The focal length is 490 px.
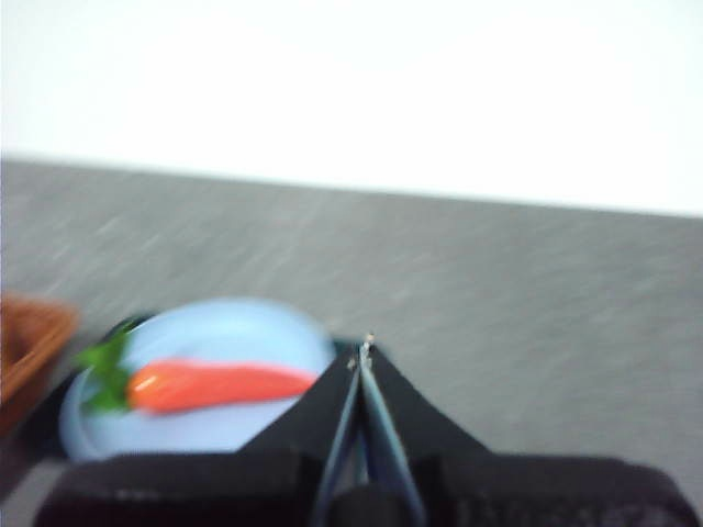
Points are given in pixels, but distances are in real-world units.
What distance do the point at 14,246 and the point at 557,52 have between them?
0.74 meters

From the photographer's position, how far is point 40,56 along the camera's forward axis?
77.0cm

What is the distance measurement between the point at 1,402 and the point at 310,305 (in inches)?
10.85

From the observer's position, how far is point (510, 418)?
0.41 meters

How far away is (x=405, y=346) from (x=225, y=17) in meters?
0.53

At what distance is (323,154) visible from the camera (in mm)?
781

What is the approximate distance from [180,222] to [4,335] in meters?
0.30

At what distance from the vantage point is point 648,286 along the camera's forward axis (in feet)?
1.90

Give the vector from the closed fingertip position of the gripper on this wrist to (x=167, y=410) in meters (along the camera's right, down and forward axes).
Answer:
(-0.149, 0.084, 0.260)

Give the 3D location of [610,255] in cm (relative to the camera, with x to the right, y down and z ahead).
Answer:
(32.0, -0.9, 63.8)

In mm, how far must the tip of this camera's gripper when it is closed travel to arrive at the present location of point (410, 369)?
343

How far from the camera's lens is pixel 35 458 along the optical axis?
36.2 cm

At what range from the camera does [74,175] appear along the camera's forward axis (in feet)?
2.65

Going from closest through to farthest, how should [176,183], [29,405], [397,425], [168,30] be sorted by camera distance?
[397,425] < [29,405] < [168,30] < [176,183]

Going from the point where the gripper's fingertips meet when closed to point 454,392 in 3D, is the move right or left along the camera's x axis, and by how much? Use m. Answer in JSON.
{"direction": "right", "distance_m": 0.081}

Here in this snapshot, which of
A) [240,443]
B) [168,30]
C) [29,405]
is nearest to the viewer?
[240,443]

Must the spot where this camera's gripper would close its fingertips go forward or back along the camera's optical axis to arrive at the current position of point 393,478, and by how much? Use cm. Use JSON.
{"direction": "back", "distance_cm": 3.9}

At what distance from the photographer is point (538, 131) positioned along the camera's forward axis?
27.99 inches

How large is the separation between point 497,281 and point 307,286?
8.72 inches

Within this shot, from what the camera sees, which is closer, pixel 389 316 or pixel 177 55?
pixel 389 316

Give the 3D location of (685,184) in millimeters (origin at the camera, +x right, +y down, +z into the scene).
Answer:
(469, -111, 716)

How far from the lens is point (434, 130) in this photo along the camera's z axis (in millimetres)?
733

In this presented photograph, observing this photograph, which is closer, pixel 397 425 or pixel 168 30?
pixel 397 425

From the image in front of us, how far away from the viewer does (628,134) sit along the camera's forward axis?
69.3 cm

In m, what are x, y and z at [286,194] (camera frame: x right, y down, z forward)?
(-0.115, -0.105, 0.770)

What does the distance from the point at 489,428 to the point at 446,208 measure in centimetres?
40.9
